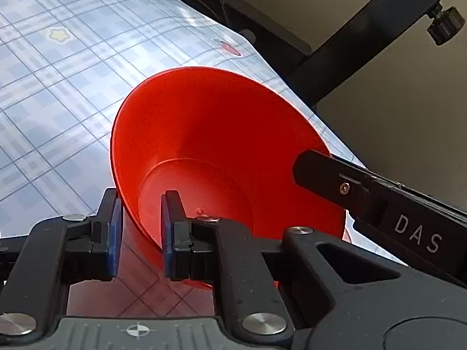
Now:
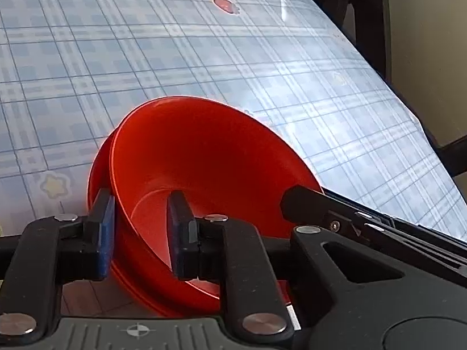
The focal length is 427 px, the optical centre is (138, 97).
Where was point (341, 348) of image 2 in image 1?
on the gripper
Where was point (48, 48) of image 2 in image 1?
out of view
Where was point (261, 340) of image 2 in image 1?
on the gripper
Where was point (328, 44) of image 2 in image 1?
out of view
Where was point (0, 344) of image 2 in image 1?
on the gripper
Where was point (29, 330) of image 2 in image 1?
on the gripper
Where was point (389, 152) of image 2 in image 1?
hidden
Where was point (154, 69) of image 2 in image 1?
out of view
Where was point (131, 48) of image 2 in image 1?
out of view
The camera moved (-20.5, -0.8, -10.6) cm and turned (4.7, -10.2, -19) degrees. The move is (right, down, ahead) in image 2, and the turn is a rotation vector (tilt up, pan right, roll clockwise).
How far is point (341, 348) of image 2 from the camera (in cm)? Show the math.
Same point in image 1: it moves with the camera, so can't triangulate
Depth: about 5.0 cm
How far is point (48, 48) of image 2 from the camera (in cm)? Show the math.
Same point in image 1: out of view, so can't triangulate
Depth: about 29.7 cm
